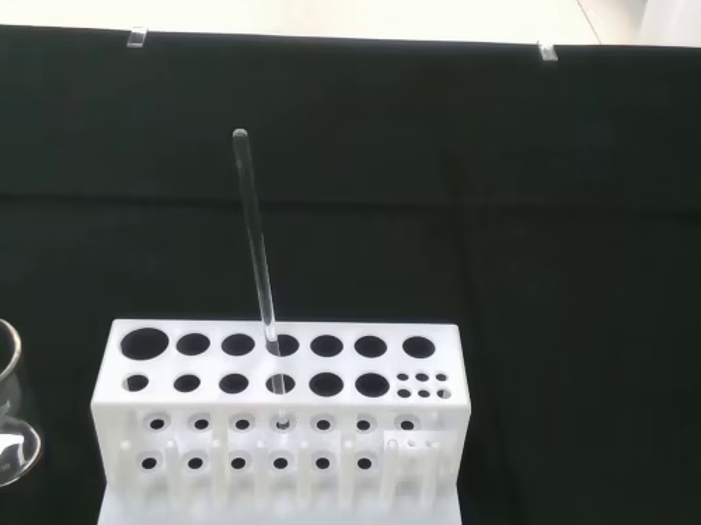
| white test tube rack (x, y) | <279, 429> |
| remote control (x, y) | Remote control not found. |
